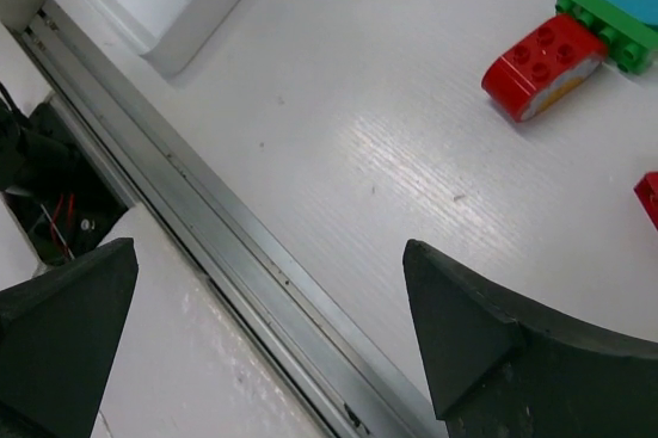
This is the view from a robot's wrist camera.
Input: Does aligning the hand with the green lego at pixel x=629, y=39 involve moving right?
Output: Yes
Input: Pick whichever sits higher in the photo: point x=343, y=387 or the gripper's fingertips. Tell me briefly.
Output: The gripper's fingertips are higher in the photo.
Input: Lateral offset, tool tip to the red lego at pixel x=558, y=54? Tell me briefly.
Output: Around 157 millimetres right.
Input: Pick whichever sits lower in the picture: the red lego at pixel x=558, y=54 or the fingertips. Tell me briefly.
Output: In the picture, the fingertips appear lower than the red lego at pixel x=558, y=54.
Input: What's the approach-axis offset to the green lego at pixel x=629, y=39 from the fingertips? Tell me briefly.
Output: The green lego at pixel x=629, y=39: 149 millimetres.
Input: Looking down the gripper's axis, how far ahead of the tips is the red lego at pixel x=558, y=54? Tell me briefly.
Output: About 146 millimetres, forward only.
